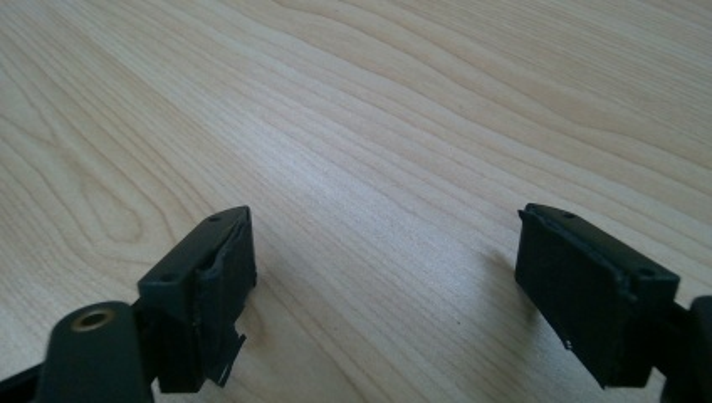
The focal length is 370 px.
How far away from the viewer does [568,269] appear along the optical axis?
0.074 metres

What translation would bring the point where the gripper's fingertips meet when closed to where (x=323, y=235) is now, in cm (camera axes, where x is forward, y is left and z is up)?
(0.1, 1.9, -0.2)

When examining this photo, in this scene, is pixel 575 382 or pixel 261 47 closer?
pixel 575 382

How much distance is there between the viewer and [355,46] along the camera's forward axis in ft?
0.499

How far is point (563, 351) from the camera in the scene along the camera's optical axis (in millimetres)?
98

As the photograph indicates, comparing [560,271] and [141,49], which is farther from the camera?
[141,49]

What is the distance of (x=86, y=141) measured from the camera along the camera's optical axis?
0.127 m

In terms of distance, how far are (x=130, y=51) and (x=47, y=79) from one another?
0.032 m

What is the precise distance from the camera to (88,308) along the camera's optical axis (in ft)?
0.198

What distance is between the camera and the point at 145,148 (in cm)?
12.7

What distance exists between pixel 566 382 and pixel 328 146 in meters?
0.098

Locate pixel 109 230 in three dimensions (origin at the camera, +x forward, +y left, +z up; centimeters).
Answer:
(11.3, 7.7, -0.9)

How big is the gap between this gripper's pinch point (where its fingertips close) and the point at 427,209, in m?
0.016

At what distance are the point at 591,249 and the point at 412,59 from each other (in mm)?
107

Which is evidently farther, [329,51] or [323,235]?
[329,51]

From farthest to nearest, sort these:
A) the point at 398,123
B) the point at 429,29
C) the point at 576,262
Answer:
the point at 429,29 → the point at 398,123 → the point at 576,262

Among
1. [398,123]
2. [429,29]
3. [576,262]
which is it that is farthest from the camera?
[429,29]

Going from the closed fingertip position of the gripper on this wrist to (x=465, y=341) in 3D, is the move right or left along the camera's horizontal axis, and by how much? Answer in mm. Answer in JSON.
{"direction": "right", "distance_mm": 21}

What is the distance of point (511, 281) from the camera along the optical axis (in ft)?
0.350

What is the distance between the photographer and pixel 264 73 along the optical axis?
14.4cm

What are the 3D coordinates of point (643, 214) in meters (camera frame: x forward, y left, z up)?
(0.117, -0.094, -0.004)

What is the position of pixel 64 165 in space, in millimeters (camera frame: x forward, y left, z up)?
(123, 98, 13)

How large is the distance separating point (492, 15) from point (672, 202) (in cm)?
10.4

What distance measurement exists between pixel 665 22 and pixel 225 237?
205 millimetres

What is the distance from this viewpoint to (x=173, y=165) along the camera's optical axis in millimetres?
124

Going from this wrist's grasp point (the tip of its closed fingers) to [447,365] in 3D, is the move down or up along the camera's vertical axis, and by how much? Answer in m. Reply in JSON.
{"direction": "down", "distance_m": 0.035}

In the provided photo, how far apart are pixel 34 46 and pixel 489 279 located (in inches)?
7.84
